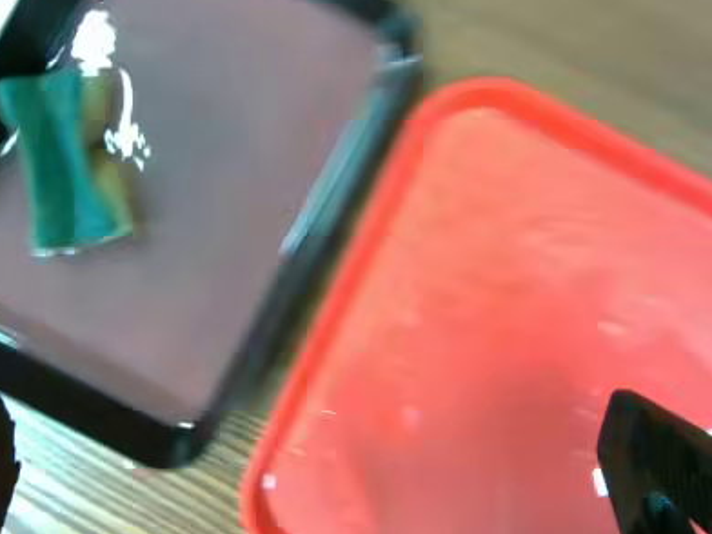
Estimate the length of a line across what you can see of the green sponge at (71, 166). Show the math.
True size ≈ 8.8 cm
Edges: (53, 73), (87, 244)
Size in pixels = sqrt((87 - 53)^2 + (244 - 73)^2) = 174 px
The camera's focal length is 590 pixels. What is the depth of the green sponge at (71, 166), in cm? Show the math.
Depth = focal length * true size / size in pixels = 590 * 8.8 / 174 = 29.8 cm
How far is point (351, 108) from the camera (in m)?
0.327
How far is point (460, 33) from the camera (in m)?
0.333
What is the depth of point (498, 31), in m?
0.334
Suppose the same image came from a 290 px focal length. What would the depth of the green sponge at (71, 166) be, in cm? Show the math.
Depth = focal length * true size / size in pixels = 290 * 8.8 / 174 = 14.7 cm
